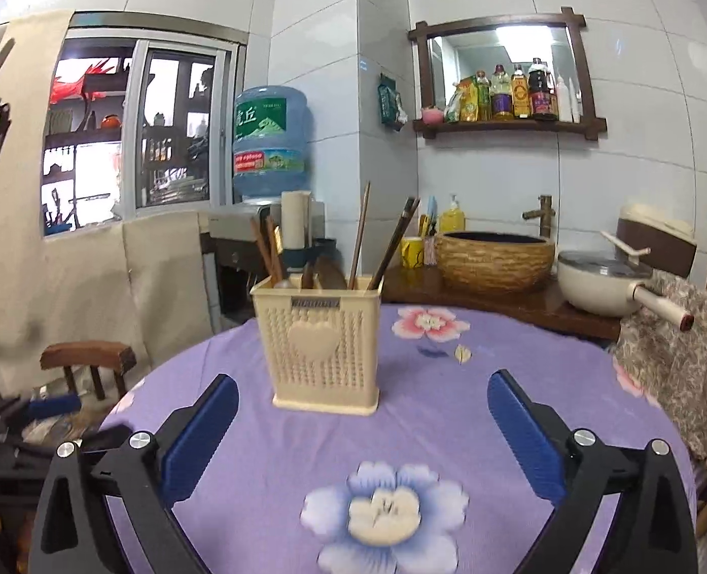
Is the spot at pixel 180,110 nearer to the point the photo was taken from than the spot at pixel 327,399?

no

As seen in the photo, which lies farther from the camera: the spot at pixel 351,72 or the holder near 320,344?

the spot at pixel 351,72

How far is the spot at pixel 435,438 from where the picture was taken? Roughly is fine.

30 centimetres

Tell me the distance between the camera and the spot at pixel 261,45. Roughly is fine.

104 centimetres

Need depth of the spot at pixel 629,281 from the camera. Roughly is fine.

49 centimetres

